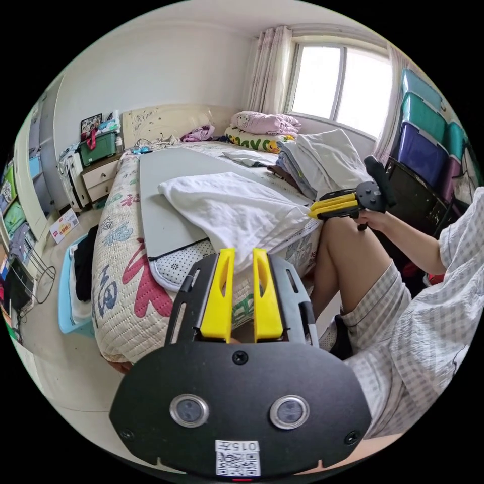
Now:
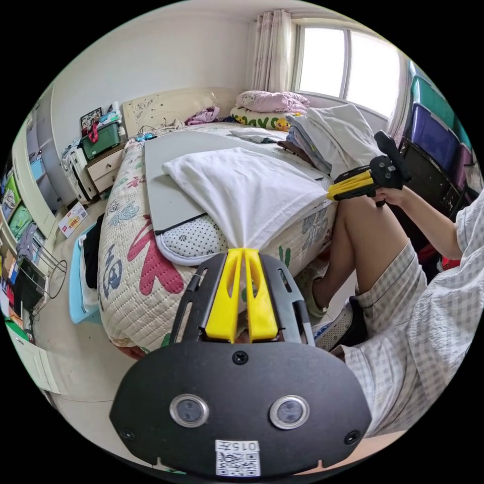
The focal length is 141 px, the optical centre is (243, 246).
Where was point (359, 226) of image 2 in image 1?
[341, 250]
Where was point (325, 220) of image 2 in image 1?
[309, 245]
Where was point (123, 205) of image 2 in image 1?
[117, 224]
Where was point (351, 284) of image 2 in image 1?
[336, 304]
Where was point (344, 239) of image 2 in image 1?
[328, 262]
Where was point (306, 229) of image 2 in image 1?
[290, 255]
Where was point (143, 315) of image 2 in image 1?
[137, 335]
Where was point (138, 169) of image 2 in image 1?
[133, 185]
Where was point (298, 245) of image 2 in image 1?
hidden
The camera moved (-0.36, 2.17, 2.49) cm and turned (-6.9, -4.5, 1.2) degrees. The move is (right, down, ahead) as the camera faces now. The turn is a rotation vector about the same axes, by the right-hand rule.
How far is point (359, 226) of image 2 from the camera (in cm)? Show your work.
Match in image 1: (341, 250)
Lens distortion: too large to triangulate
Estimated depth ~ 35.4 cm
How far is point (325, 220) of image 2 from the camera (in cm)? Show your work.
Match in image 1: (309, 245)
Lens distortion: too large to triangulate
Estimated depth ~ 41.8 cm
